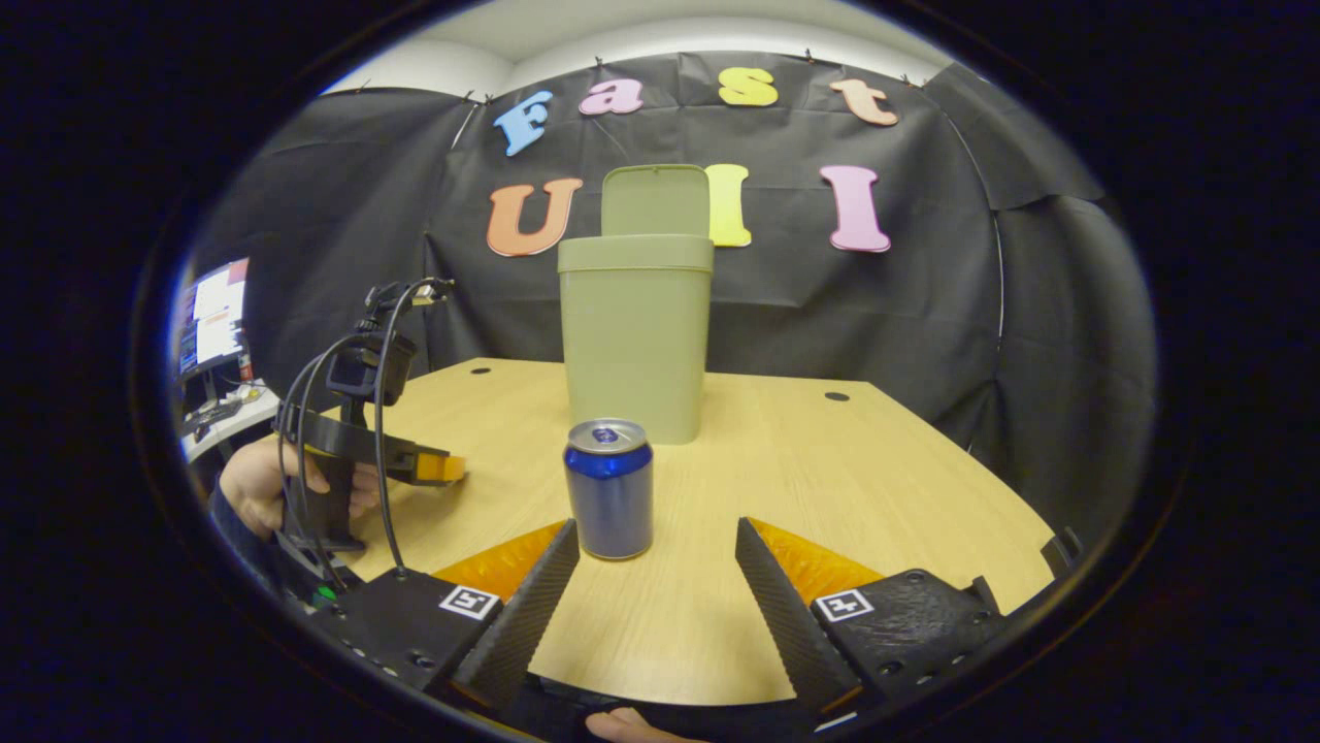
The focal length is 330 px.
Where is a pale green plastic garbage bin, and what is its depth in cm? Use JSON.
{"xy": [634, 277], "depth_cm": 36.8}
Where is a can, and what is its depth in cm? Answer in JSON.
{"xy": [606, 452], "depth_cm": 20.9}
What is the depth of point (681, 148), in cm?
72.9
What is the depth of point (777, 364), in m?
0.810
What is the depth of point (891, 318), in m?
0.680
